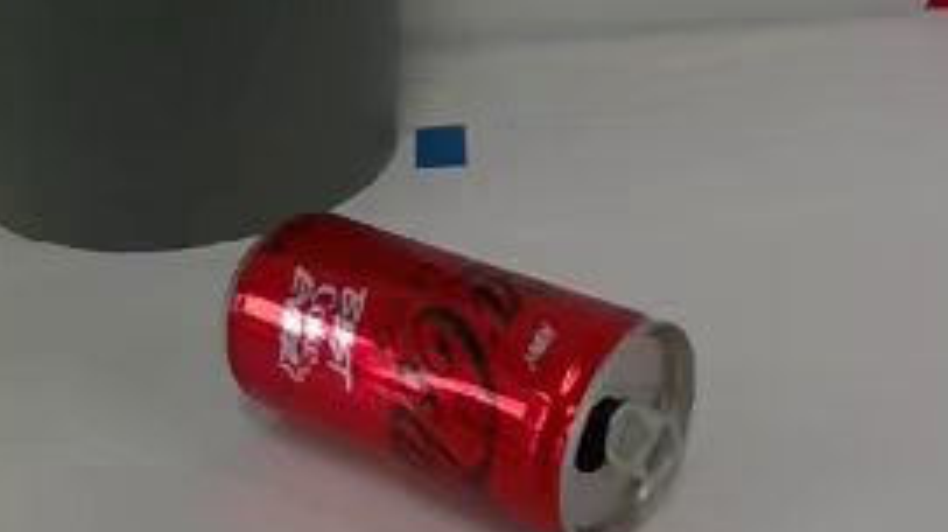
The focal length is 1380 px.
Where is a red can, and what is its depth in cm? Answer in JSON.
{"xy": [561, 418], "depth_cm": 28.1}
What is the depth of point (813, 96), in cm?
52.0
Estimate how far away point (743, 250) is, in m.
0.42
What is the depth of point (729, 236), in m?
0.43
